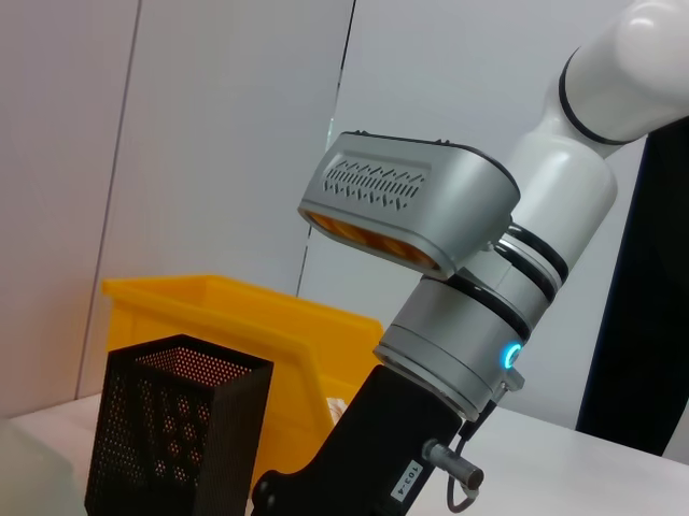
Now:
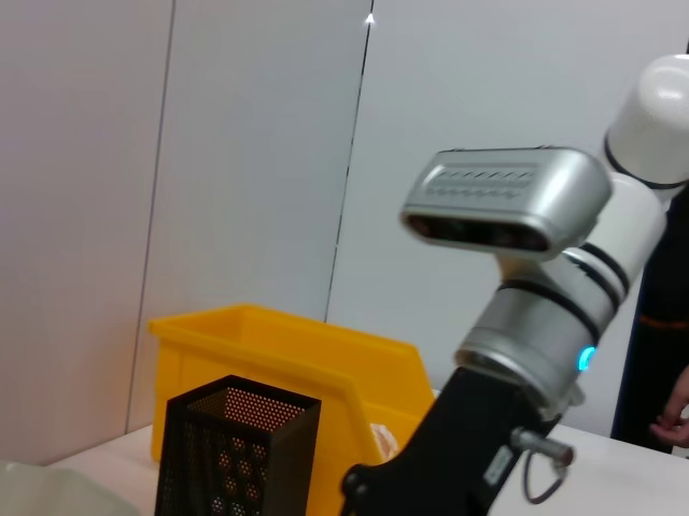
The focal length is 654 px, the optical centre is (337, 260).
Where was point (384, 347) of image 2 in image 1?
[347, 321]
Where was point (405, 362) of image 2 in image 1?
[367, 337]
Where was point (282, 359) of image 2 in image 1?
[237, 322]
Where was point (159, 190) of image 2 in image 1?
[122, 148]
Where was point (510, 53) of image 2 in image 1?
[494, 38]
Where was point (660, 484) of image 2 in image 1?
[621, 476]
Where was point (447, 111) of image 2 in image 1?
[428, 94]
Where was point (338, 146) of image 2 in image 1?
[316, 124]
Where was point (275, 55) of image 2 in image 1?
[253, 21]
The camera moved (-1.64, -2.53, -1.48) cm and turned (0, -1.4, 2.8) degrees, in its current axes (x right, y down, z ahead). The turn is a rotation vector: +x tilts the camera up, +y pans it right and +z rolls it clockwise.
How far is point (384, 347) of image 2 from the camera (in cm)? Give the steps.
Match in image 1: (347, 321)
Lens distortion: small
Without the rotation = (347, 321) rotated by (0, 1.4, -2.8) degrees = (366, 320)
Shift in y = 320 - 347 = -27 px
Pixels from centre = 320 - 260 = 60 px
Depth = (focal length * move down - pixels from centre * move ahead) / shift = (654 * (-2.53) - 60 * (-1.48)) / (-27) = (-1654.62 - (-88.8)) / (-27) = -1565.82 / (-27) = 58.0 cm
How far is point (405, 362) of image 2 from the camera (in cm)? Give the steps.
Match in image 1: (367, 337)
Lens distortion: small
Without the rotation = (367, 337) rotated by (0, 1.4, -2.8) degrees = (387, 335)
Shift in y = 335 - 362 = -27 px
Pixels from centre = 335 - 260 = 75 px
Depth = (focal length * move down - pixels from centre * move ahead) / shift = (654 * (-2.53) - 75 * (-1.48)) / (-27) = (-1654.62 - (-111)) / (-27) = -1543.62 / (-27) = 57.2 cm
